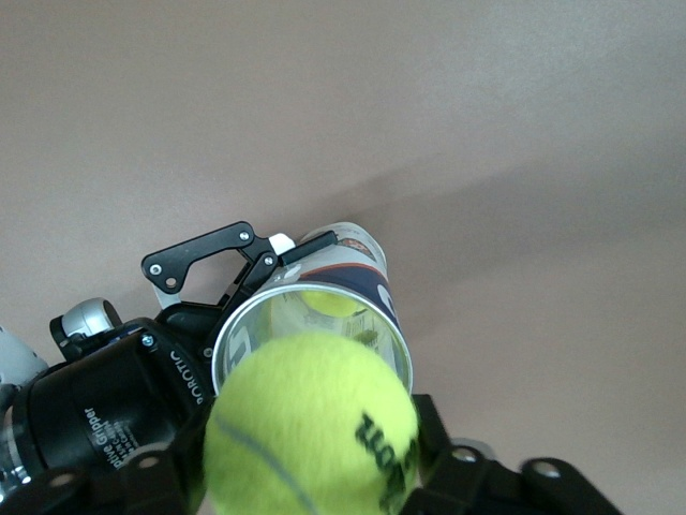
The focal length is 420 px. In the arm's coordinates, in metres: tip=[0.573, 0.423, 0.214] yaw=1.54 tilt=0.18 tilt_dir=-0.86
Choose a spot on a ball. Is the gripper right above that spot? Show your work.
Ball: at (311, 424)
Spot straight below the gripper: (362, 270)
Offset right in the image: about 0.008 m (measured parallel to the ground, though from here the point appears left of the landing spot)
Offset up in the image: about 0.027 m (measured parallel to the ground, though from here the point appears below the landing spot)
Image right, in the arm's axes = (cos(yaw), sin(yaw)) = (cos(1.54), sin(1.54)) = (0.031, 1.000)
Image up, in the arm's axes = (-sin(yaw), cos(yaw)) = (-1.000, 0.031)
Move = offset right * image right + offset up * image up = 0.008 * (0.031, 1.000) + 0.027 * (-1.000, 0.031) = (-0.027, 0.009) m
Target = tip + move = (0.573, 0.423) + (-0.027, 0.009) = (0.546, 0.432) m
Distance to move = sqrt((-0.027)^2 + 0.009^2) = 0.028 m
Lined up (within 0.02 m)? 0.028 >= 0.02, so no
